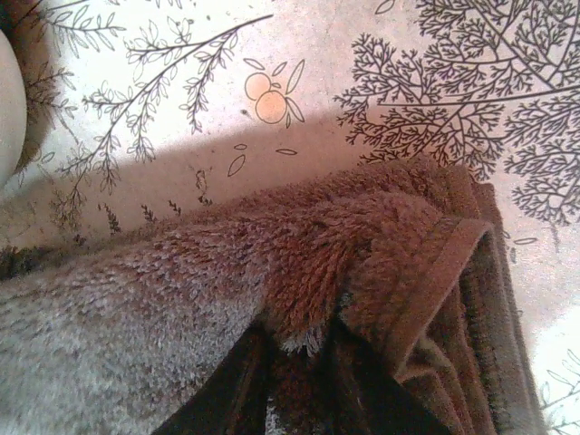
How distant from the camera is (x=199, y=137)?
0.117 meters

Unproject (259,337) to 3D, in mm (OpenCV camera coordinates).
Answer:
(-7, 27, 81)

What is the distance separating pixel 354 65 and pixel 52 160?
122 mm

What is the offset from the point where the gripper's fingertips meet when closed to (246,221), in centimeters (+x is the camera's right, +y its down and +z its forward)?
(-1.4, -3.2, 0.3)

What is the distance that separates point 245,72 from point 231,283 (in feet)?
0.206

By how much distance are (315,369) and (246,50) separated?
93 millimetres

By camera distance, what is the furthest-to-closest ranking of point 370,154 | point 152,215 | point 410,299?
point 152,215, point 370,154, point 410,299

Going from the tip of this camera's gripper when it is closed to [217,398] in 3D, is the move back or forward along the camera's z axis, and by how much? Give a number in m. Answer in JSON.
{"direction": "back", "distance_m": 0.039}

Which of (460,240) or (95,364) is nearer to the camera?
(460,240)

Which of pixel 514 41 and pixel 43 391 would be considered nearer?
pixel 514 41

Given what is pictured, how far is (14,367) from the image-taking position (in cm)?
11.4

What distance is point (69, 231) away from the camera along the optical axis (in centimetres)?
14.6

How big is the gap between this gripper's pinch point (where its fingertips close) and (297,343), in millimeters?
7

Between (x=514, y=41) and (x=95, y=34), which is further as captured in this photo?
(x=95, y=34)

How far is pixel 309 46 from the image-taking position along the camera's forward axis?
0.099m

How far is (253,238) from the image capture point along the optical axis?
0.313 feet

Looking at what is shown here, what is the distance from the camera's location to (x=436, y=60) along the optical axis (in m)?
0.091

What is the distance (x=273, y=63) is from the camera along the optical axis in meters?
0.104

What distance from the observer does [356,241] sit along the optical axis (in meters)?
0.088

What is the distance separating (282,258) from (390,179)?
38mm

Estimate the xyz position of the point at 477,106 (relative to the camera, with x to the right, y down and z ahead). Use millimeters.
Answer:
(48, -30, 90)

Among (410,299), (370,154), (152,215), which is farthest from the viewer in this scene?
(152,215)

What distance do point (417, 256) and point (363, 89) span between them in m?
0.048

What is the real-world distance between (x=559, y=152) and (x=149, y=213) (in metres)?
0.128

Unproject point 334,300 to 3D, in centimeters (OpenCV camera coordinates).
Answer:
(1.1, 2.0, 8.8)

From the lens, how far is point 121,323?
0.103 m

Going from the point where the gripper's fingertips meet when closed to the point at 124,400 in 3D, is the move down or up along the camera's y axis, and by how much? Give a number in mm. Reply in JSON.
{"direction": "down", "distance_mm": 24}
